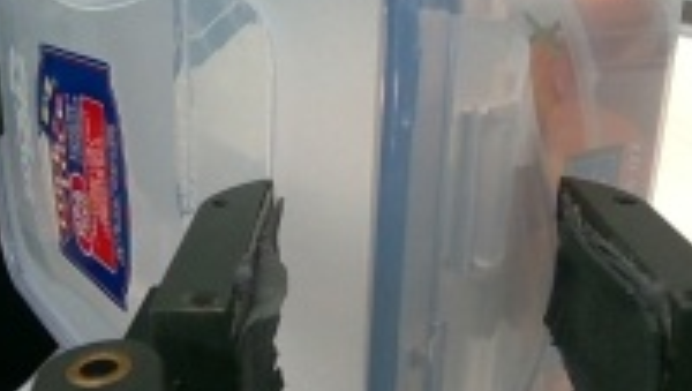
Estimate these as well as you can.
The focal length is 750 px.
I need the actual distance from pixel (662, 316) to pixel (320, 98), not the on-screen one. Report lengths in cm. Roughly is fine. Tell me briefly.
roughly 5 cm
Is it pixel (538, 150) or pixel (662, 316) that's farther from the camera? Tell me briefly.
That would be pixel (538, 150).
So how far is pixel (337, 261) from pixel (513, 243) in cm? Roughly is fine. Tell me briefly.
I get 2 cm.
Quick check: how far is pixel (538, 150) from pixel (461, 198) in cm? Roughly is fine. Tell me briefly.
2 cm
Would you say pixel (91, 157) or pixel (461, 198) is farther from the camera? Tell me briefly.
Pixel (91, 157).
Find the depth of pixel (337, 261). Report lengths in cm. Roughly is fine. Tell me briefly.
Estimated at 10 cm.
